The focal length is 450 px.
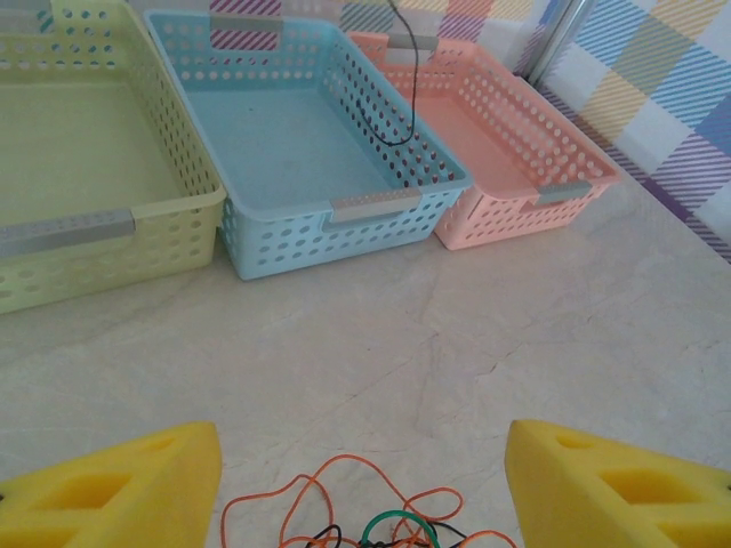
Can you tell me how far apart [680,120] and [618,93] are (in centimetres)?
11.1

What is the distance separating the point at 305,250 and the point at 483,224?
176 millimetres

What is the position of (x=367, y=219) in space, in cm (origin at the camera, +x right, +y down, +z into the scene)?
(0.7, -4.5, 35.9)

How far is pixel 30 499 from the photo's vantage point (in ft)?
0.204

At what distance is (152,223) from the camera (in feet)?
0.916

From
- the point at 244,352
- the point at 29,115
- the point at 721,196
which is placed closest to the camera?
the point at 244,352

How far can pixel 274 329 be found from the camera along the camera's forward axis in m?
0.338

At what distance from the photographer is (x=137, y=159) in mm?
406

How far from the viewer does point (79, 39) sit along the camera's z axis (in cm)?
42.4

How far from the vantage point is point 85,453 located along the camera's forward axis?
0.254 metres

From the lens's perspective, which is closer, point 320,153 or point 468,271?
point 468,271

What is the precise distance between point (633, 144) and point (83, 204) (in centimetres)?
79.1

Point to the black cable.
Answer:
[414,96]

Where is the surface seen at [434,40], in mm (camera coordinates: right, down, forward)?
(98, -304, 576)

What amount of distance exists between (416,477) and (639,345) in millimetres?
284

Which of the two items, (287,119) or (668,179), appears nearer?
(287,119)

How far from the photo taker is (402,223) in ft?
1.288

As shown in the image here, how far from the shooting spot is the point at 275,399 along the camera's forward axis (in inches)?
11.99
